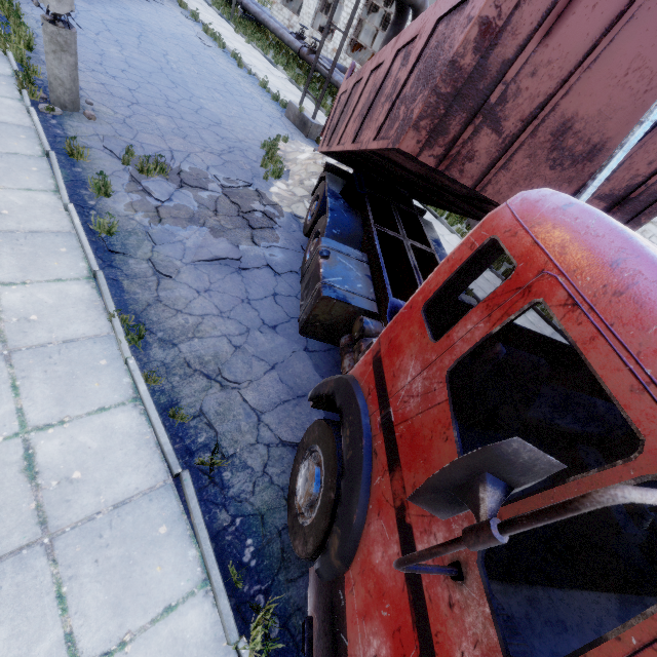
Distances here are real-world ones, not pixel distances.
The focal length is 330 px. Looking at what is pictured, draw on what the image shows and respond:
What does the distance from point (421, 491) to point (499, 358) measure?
1.09 m

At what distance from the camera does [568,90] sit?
2.86 m

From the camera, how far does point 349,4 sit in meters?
21.7

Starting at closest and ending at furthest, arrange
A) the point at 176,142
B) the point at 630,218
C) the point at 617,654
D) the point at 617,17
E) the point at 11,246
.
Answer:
the point at 617,654, the point at 617,17, the point at 630,218, the point at 11,246, the point at 176,142

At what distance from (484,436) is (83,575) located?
3.34 metres

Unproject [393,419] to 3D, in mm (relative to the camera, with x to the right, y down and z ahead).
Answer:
(426, 593, 2145)

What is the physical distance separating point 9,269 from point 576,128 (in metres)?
6.48

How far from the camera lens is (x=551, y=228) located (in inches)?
60.1

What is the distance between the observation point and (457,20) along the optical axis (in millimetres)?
2863

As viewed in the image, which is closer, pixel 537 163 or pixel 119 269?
pixel 537 163

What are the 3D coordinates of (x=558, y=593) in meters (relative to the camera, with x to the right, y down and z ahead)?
(1.11, 1.28, 1.58)

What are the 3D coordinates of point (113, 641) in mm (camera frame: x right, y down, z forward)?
(-1658, 2411, 2533)

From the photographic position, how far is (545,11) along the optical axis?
2477 mm

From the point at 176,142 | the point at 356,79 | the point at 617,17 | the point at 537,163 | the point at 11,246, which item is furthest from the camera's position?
the point at 176,142

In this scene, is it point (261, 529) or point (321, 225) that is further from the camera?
point (321, 225)

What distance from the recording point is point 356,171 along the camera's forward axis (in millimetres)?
7297

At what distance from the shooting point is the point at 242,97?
12531 millimetres

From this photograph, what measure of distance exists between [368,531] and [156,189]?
6.87m

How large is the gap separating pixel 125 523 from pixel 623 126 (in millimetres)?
5902

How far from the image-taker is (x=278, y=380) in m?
4.78

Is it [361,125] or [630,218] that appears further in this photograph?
[361,125]

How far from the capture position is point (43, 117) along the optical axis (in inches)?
250

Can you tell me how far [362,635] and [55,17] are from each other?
393 inches
